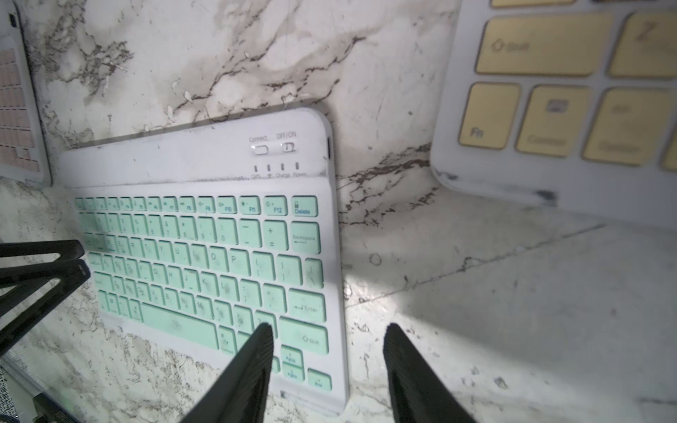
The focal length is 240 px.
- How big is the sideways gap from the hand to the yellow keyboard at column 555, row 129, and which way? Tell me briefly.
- Should be 7.1 centimetres to the right.
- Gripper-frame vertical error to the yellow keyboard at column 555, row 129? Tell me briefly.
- It's 7.4 centimetres up in the gripper's frame.
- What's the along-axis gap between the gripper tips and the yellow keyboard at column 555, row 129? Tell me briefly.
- Around 1.5 centimetres to go.
